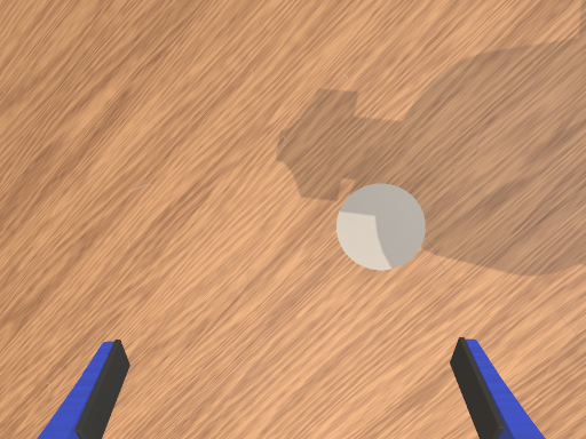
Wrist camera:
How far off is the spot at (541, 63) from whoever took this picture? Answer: About 0.228 metres.
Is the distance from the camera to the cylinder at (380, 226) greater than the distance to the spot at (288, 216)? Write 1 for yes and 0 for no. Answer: 0
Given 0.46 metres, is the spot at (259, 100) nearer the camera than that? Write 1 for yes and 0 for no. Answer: 1
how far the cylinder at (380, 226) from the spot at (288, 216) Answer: roughly 0.069 metres
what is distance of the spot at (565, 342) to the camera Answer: 0.232 metres from the camera.
